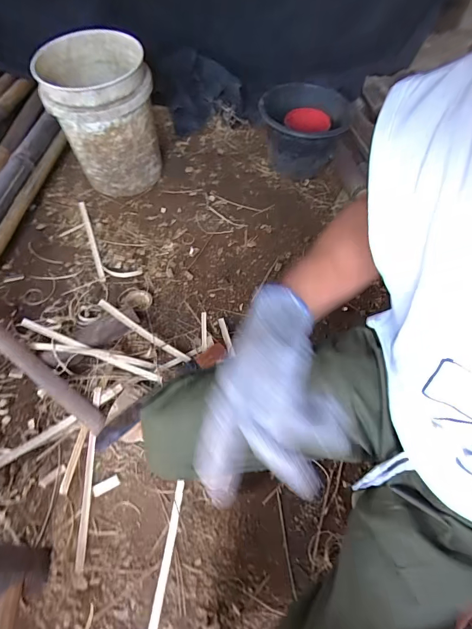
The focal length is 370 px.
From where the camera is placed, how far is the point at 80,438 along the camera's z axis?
2.591 feet

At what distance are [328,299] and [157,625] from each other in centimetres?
62.1

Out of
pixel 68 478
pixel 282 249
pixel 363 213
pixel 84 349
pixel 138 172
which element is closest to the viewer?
pixel 363 213

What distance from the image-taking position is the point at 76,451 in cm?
77.6

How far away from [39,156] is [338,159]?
994 mm

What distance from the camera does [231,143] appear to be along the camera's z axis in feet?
4.568

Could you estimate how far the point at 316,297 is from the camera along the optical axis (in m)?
0.402

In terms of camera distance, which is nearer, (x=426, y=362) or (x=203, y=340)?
(x=426, y=362)

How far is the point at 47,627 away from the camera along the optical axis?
2.030 ft

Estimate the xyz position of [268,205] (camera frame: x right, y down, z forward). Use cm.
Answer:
(10.4, -35.2, 119.9)

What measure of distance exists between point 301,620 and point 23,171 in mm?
1320

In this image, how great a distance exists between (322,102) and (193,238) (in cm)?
60.8

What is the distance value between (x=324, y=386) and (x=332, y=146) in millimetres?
1018

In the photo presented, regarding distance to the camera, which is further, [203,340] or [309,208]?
[309,208]

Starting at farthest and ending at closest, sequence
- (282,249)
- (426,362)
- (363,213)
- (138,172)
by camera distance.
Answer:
(138,172)
(282,249)
(363,213)
(426,362)

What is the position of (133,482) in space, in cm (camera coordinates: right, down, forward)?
(-20.5, 33.4, 74.2)

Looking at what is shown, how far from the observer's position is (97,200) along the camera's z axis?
123.5 centimetres

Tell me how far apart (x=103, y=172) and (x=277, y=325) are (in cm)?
105.3

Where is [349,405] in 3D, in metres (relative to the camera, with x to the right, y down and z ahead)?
(0.138, 0.112, 0.456)

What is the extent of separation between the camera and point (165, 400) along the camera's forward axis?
463 mm

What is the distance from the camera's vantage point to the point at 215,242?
1.120 m

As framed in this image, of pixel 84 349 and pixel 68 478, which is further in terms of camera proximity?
pixel 84 349

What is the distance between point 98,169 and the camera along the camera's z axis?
1159mm
